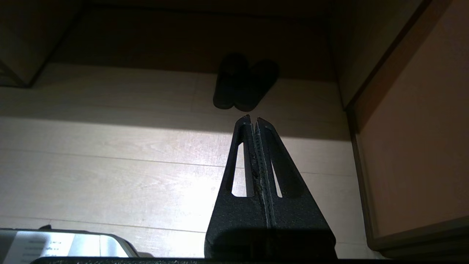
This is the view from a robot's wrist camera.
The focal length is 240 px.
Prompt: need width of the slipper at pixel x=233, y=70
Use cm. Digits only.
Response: 11.3

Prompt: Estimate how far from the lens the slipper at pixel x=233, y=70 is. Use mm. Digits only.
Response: 893

